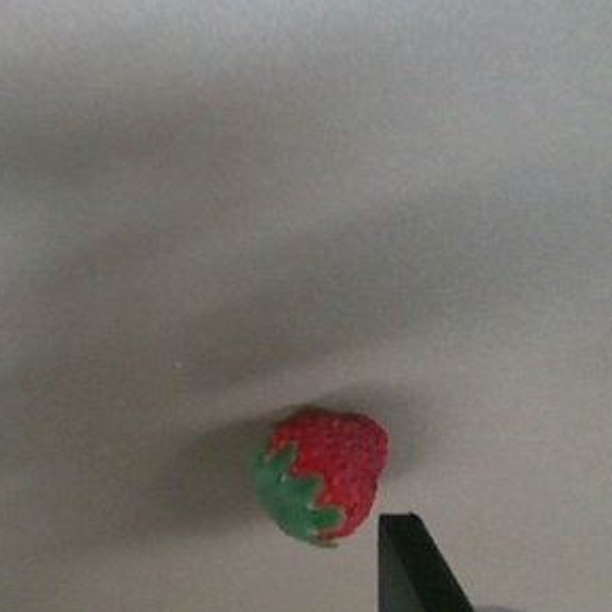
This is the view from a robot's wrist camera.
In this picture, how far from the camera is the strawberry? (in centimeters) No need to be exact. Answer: approximately 20 centimetres
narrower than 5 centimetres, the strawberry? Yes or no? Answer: yes
